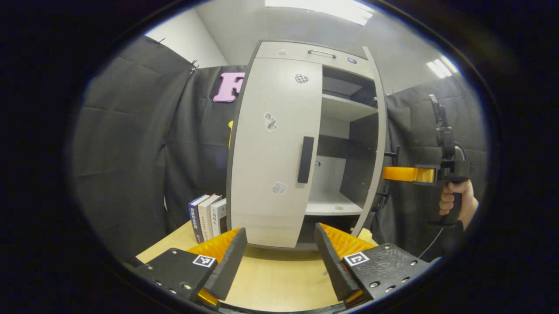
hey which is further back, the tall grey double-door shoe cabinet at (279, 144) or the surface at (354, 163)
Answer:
The surface at (354, 163)
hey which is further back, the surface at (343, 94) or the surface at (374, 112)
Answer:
The surface at (343, 94)
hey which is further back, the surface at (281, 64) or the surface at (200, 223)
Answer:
The surface at (200, 223)
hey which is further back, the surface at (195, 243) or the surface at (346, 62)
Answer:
The surface at (195, 243)
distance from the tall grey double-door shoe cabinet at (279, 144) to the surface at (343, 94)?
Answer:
58.5 centimetres
